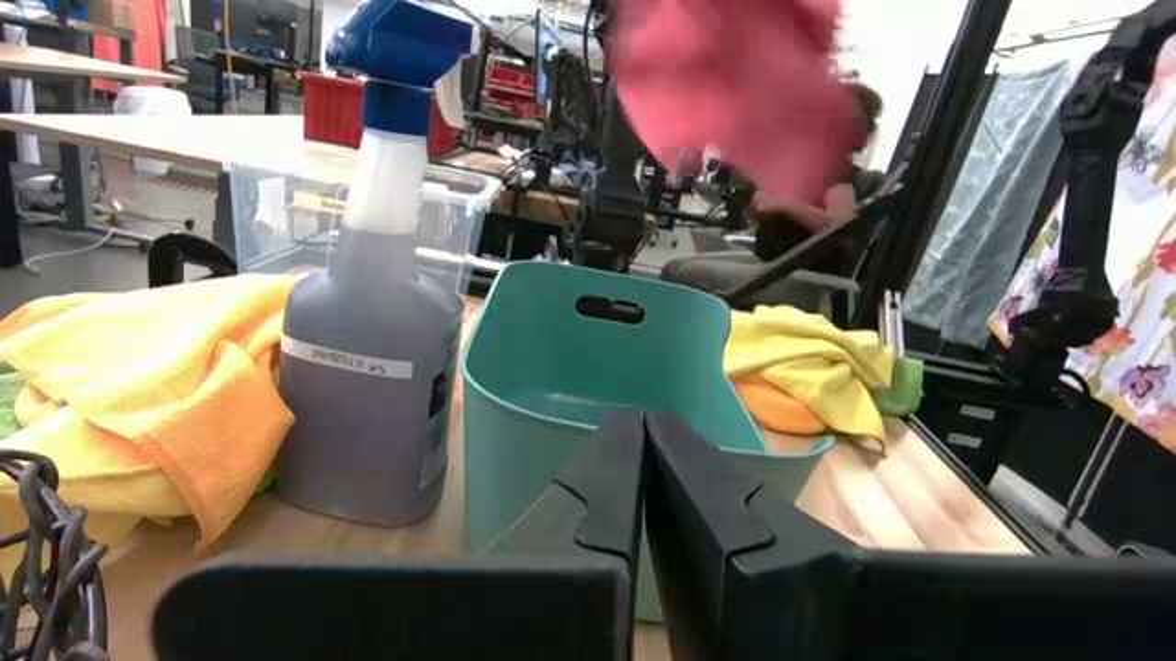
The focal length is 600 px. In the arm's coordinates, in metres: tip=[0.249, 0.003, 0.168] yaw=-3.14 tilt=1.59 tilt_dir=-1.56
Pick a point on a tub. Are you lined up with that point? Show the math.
Tub: pixel (588, 397)
Spot straight below the gripper: below the image
Offset right in the image: about 0.017 m
Offset up in the image: about 0.392 m
Image right, in the arm's axes = (cos(yaw), sin(yaw)) = (cos(-3.14), sin(-3.14)) = (-1.000, -0.002)
Image up, in the arm's axes = (-sin(yaw), cos(yaw)) = (0.002, -1.000)
Move = offset right * image right + offset up * image up = 0.017 * (-1.000, -0.002) + 0.392 * (0.002, -1.000) = (-0.016, -0.392) m
Goal = tip + move = (0.249, 0.003) + (-0.016, -0.392) = (0.233, -0.389) m
Distance to move = sqrt((-0.016)^2 + (-0.392)^2) = 0.392 m
Lined up (within 0.02 m)? 0.392 >= 0.02, so no
